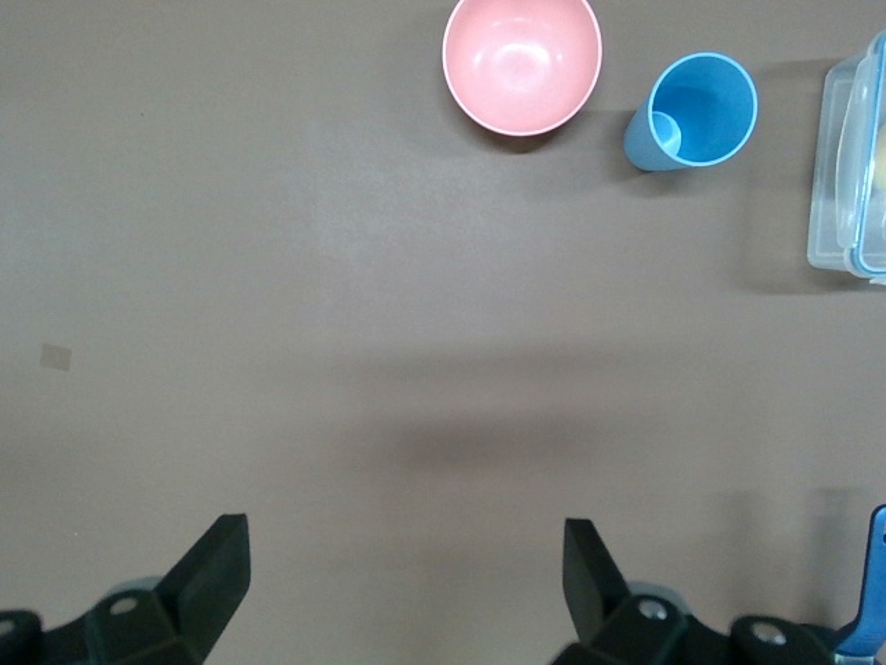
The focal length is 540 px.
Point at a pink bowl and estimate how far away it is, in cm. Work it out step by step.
Position in the image: (522, 63)
Opposite edges: (443, 68), (600, 68)
Apparent span = 600 - 443 = 157 px
Physical span ≈ 13.4 cm
Distance = focal length * physical span / apparent span = 540 * 13.4 / 157 = 46.1 cm
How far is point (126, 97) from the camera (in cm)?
51.2
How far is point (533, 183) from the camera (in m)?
0.516
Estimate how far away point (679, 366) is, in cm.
53.8
